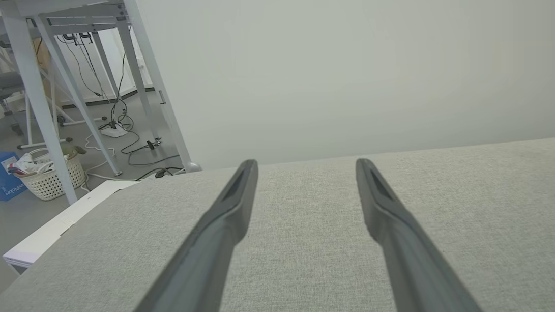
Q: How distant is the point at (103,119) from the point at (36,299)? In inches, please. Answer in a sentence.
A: The actual distance between the point at (36,299) and the point at (103,119) is close to 92.0 inches.
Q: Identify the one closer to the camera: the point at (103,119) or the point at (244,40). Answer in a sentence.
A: Between the point at (103,119) and the point at (244,40), the one more in the foreground is the point at (244,40).
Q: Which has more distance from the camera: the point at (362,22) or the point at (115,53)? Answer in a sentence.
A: Given the point at (115,53) and the point at (362,22), the farther one from the lens is the point at (115,53).
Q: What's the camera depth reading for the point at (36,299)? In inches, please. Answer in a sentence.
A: The camera sees the point at (36,299) at a depth of 10.4 inches.
